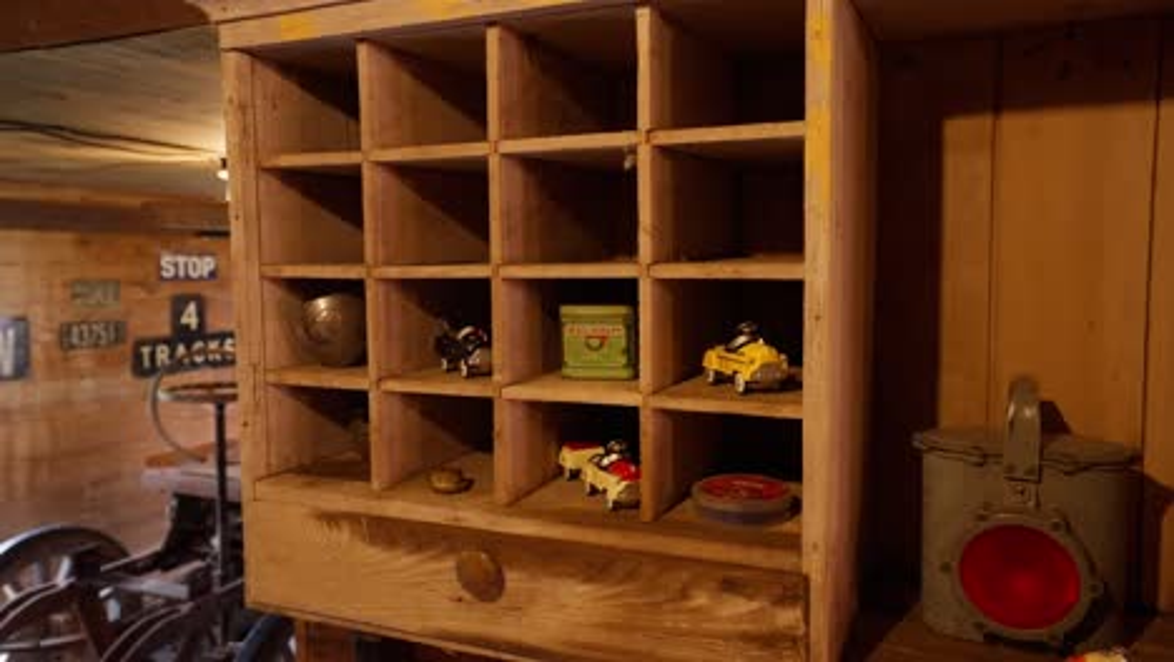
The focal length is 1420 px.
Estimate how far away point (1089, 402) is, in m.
1.38
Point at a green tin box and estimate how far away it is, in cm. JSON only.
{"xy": [598, 342], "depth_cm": 135.6}
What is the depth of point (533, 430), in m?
1.38
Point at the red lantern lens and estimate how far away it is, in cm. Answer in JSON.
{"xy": [1019, 577], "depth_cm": 128.9}
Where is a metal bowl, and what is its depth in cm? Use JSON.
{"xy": [334, 329], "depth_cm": 145.6}
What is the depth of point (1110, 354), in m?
1.37
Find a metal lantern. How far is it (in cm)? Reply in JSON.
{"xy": [1027, 532], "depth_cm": 127.7}
